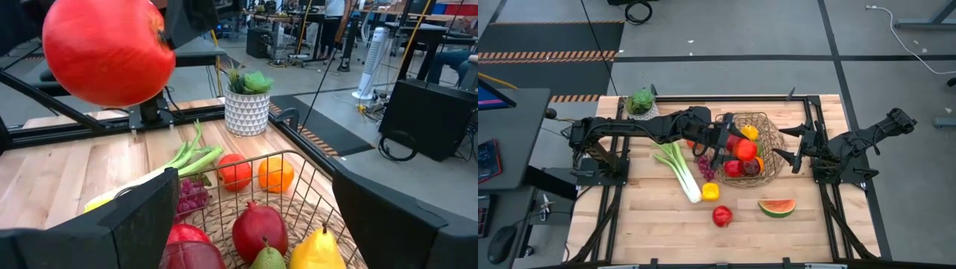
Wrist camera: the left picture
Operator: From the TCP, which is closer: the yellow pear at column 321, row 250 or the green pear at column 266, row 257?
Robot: Comparing distances from the fingertips to the yellow pear at column 321, row 250 and to the green pear at column 266, row 257, the shorter one belongs to the green pear.
